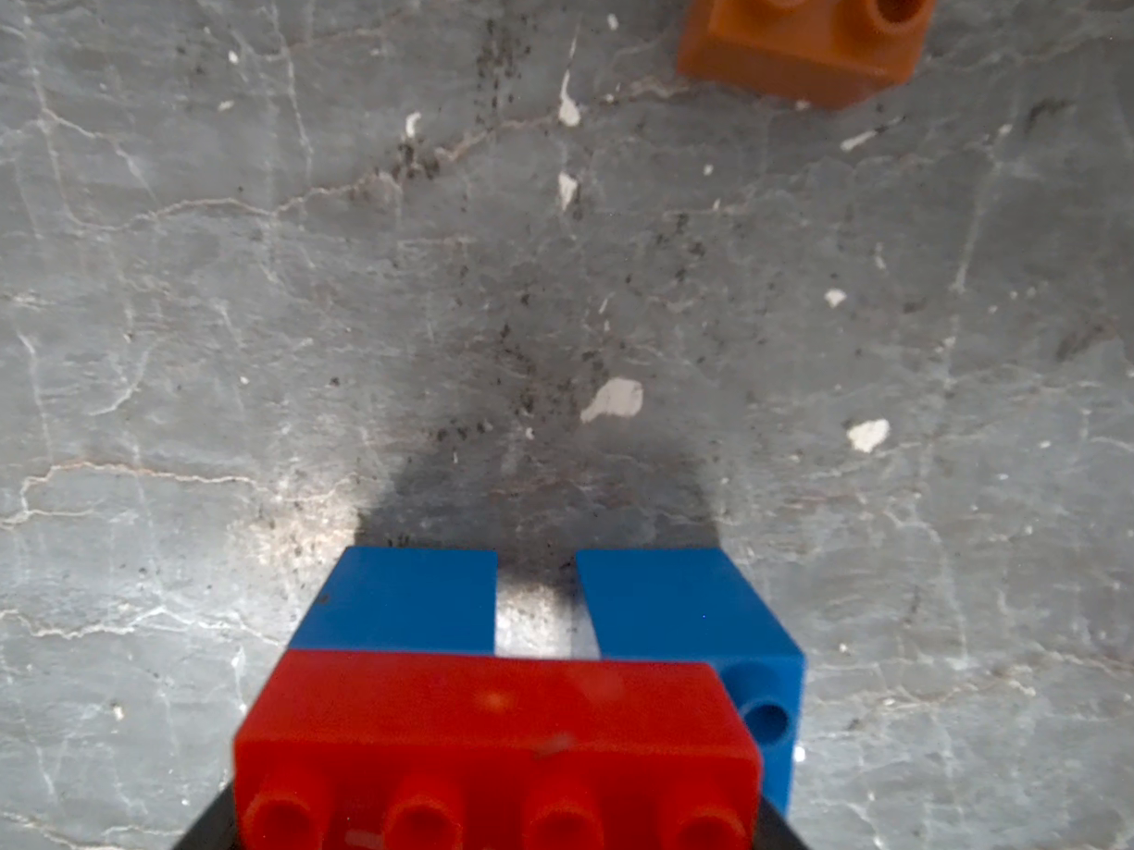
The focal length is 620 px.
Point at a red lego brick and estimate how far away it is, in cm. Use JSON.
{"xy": [483, 808], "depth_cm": 7.6}
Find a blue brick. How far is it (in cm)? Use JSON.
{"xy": [674, 605], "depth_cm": 11.4}
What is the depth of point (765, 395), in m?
0.124
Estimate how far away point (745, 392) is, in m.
0.124
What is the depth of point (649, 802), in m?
0.076
